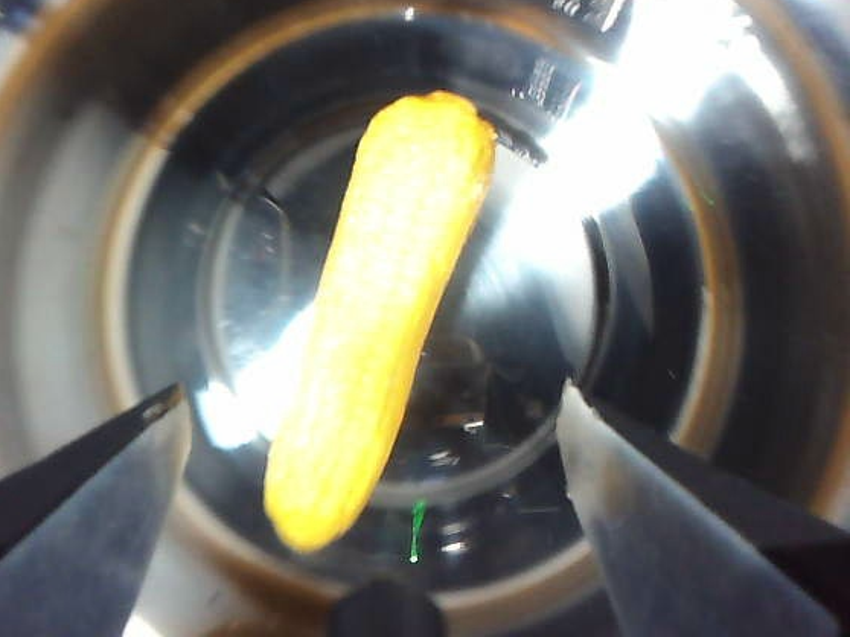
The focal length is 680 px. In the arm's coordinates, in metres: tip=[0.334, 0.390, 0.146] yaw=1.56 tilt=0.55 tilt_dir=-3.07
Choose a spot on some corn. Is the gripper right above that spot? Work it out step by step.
Corn: at (386, 308)
Where the gripper would land: (380, 399)
Offset right in the picture ≈ 0.002 m
Offset up in the picture ≈ 0.023 m
Picture right, in the arm's axes = (cos(yaw), sin(yaw)) = (cos(1.56), sin(1.56)) = (0.011, 1.000)
Picture up, in the arm's axes = (-sin(yaw), cos(yaw)) = (-1.000, 0.011)
Move = offset right × picture right + offset up × picture up = 0.002 × (0.011, 1.000) + 0.023 × (-1.000, 0.011) = (-0.023, 0.002) m
Goal = tip + move = (0.334, 0.390) + (-0.023, 0.002) = (0.311, 0.392) m
Distance to move = √((-0.023)² + 0.002²) = 0.023 m
Lined up (within 0.02 m)? 0.023 ≥ 0.02, so no
